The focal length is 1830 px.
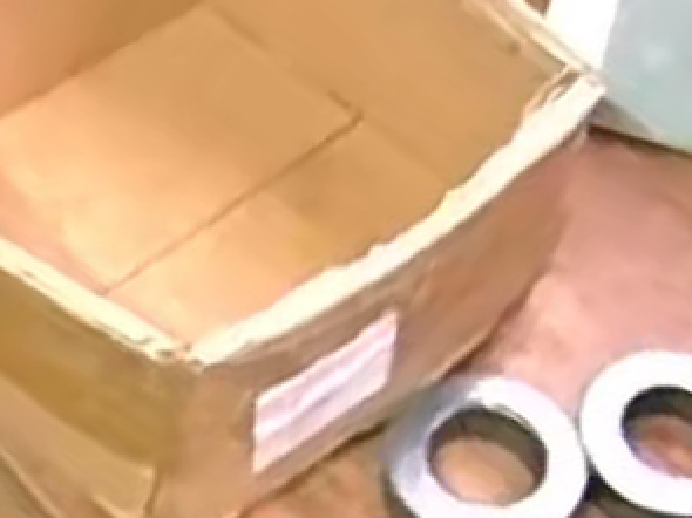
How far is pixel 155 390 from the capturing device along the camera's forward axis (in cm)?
86.0

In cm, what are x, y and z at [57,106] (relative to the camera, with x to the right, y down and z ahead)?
(-17.9, -9.5, 112.7)

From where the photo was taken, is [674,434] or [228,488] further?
[674,434]

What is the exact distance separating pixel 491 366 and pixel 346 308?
7.99 inches

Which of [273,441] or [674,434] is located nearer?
[273,441]

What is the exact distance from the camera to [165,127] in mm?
1127

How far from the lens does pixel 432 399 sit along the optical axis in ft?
3.305

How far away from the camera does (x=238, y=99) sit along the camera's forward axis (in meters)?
1.151

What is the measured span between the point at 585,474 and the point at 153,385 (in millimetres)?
253

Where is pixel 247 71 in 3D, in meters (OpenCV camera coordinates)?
(-0.063, -0.120, 1.169)

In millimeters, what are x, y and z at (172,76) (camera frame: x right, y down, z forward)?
(-110, -116, 1157)

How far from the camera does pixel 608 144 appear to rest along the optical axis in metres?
1.152

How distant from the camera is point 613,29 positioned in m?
1.139

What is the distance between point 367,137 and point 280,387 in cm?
28.6

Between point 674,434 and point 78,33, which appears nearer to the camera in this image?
point 674,434

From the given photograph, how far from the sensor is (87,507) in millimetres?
976

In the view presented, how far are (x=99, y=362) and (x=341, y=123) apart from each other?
335 mm

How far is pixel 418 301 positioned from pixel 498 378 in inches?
4.03

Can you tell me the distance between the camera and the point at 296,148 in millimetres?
1128

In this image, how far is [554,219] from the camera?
3.303 feet

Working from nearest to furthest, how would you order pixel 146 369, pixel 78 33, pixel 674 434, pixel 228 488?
pixel 146 369 → pixel 228 488 → pixel 674 434 → pixel 78 33

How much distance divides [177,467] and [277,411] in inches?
2.49

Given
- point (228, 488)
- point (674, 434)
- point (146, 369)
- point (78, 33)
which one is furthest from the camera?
point (78, 33)
